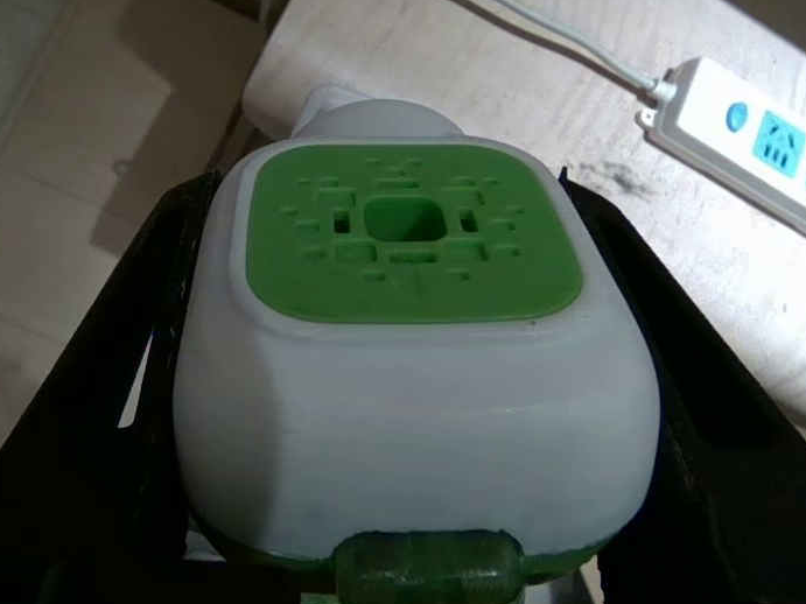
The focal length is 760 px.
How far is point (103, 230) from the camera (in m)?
1.098
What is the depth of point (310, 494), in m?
0.066
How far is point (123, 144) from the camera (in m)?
1.117
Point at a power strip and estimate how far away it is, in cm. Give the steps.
Pixel: (731, 133)
Edge pixels: (748, 199), (800, 117)
Span in pixels = √((800 − 748)² + (199 − 117)²) = 97 px
Real span ≈ 5.6 cm
Depth = focal length × real span / span in pixels = 760 × 5.6 / 97 = 43.9 cm
